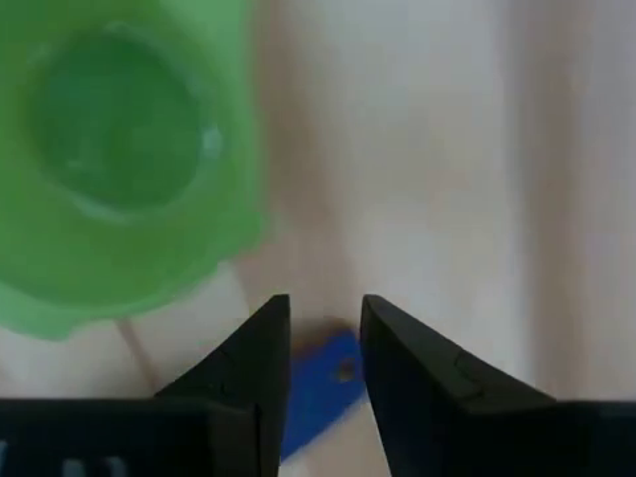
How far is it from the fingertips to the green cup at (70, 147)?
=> It measures 8.1 cm.
